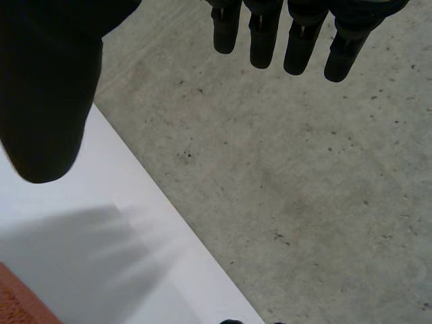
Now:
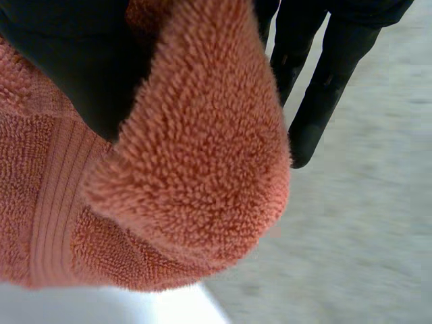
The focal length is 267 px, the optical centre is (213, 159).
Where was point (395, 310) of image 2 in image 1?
[332, 173]
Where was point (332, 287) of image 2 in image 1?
[272, 153]
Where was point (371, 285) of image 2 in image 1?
[312, 150]
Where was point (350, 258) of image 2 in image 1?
[295, 123]
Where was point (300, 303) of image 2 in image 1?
[237, 170]
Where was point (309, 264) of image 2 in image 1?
[251, 130]
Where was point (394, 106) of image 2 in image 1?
out of view
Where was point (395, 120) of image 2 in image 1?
out of view
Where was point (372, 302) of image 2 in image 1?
[311, 167]
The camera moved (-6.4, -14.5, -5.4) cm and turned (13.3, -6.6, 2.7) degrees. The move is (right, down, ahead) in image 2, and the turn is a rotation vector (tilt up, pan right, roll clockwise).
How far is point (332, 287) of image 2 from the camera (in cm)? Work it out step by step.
Same point in image 1: (272, 153)
Lens distortion: small
Without the rotation = (272, 153) rotated by (-13.3, 6.6, -2.7) degrees = (308, 213)
Shift in y = 213 - 287 = -74 px
Pixels from centre = 213 - 159 = 54 px
Depth = (focal length × move down - pixels from centre × move ahead) / shift = (267 × (-14.5) - 54 × (-5.4)) / (-74) = (-3871.5 - (-291.6)) / (-74) = -3579.9 / (-74) = 48.4 cm
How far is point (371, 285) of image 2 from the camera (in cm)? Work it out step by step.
Same point in image 1: (312, 150)
Lens distortion: small
Without the rotation = (312, 150) rotated by (-13.3, 6.6, -2.7) degrees = (352, 208)
Shift in y = 208 - 285 = -77 px
Pixels from centre = 208 - 159 = 49 px
Depth = (focal length × move down - pixels from centre × move ahead) / shift = (267 × (-14.5) - 49 × (-5.4)) / (-77) = (-3871.5 - (-264.6)) / (-77) = -3606.9 / (-77) = 46.8 cm
